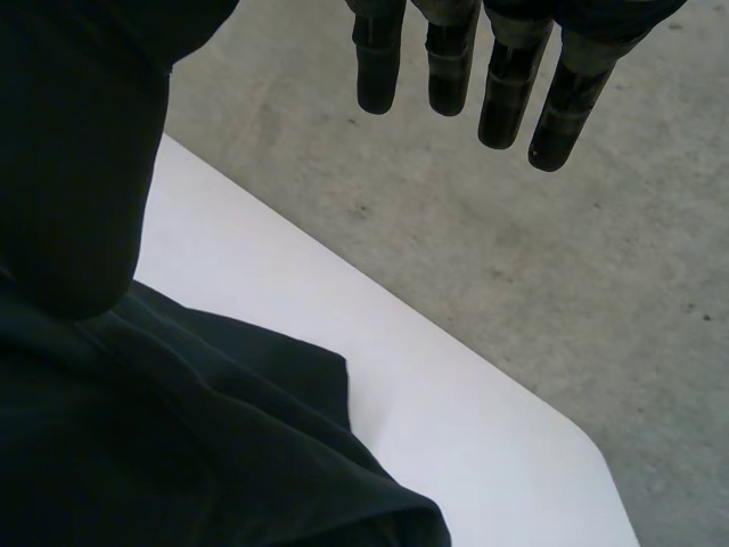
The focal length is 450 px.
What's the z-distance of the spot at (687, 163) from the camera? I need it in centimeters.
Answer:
approx. 51.3 cm
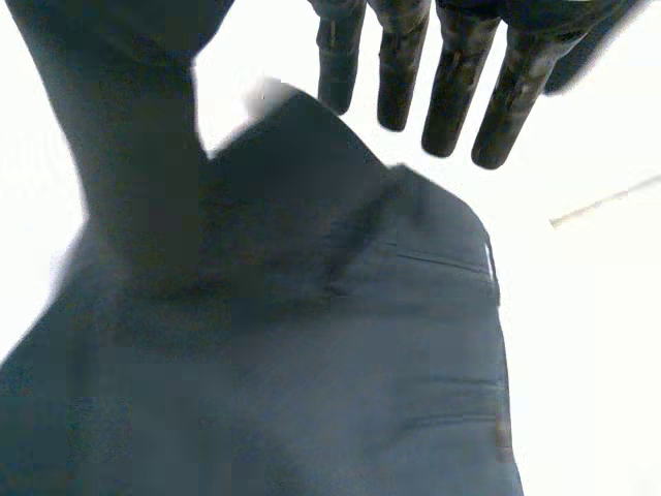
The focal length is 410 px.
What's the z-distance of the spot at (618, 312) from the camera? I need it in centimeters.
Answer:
approx. 61.2 cm
